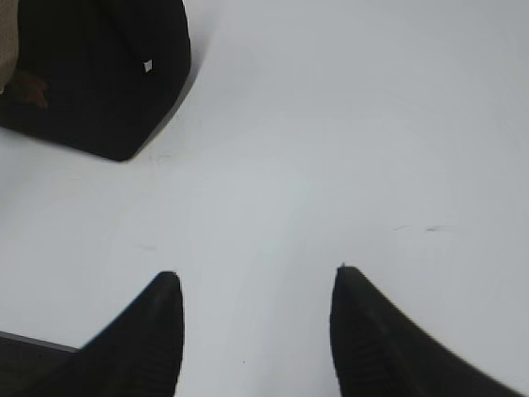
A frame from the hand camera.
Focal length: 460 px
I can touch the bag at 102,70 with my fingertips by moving 128 millimetres left, 16 millimetres up and 313 millimetres forward.
